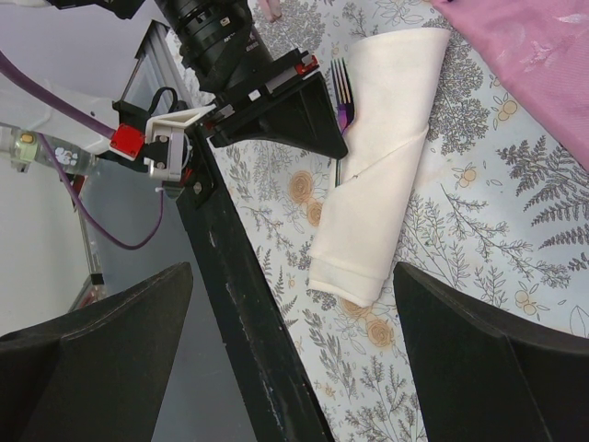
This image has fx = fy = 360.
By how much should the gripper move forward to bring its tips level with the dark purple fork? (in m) 0.236 m
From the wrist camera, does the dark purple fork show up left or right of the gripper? right
